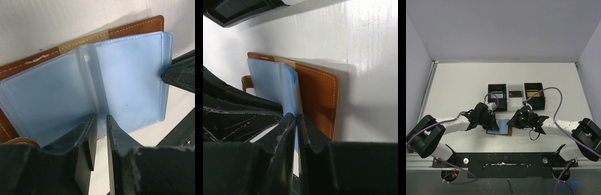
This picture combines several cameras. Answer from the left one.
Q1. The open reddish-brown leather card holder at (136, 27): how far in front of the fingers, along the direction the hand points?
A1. 60 mm

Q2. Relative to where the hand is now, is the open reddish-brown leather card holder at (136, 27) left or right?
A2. right

